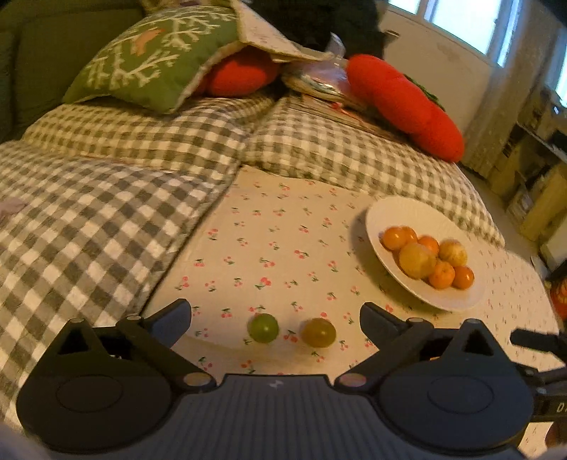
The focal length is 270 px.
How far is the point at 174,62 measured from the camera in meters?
0.330

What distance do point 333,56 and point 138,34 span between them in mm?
473

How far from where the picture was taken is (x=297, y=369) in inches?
8.86

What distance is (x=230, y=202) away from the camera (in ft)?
1.195

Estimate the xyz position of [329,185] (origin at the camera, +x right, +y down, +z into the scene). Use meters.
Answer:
(0.092, -0.095, 0.434)

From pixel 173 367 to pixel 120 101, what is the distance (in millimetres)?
578

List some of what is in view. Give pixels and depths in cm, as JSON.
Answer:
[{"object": "green fruit", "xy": [263, 328], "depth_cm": 22.9}, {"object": "olive fruit", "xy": [318, 332], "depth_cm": 23.5}]

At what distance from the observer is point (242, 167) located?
1.434 ft

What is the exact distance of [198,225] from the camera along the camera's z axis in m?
0.326

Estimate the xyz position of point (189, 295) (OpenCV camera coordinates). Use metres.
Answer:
(-0.087, 0.055, 0.257)

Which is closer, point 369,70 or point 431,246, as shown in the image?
point 431,246

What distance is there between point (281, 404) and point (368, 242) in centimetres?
34.0

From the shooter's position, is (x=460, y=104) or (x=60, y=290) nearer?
(x=60, y=290)

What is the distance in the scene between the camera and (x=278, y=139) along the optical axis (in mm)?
412

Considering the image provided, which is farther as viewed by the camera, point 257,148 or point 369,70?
point 369,70

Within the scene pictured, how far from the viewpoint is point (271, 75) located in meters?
0.533

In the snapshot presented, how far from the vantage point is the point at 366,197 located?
0.427 m

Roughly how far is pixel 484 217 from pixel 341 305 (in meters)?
0.429
